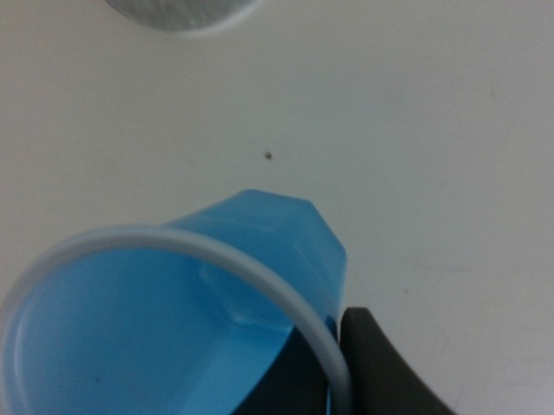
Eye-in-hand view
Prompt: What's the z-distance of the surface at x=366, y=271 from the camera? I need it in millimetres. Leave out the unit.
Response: 235

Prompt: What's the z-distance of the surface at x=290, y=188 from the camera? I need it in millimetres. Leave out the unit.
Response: 233

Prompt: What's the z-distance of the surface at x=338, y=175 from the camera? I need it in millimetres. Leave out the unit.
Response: 230

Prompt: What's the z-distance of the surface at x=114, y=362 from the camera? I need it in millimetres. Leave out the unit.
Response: 161

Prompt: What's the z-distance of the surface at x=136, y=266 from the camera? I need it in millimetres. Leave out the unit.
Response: 175

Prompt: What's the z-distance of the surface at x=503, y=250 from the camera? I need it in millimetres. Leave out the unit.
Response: 229

